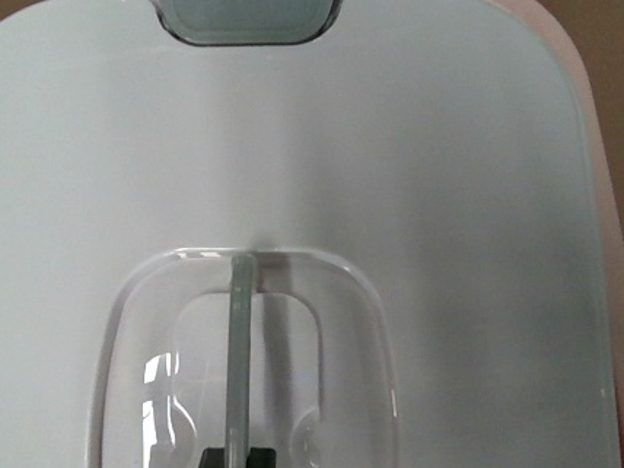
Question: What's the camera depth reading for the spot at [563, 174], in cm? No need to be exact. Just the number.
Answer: 20

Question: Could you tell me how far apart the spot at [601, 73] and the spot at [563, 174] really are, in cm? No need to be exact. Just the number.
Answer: 21

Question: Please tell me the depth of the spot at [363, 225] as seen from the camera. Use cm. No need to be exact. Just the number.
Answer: 20

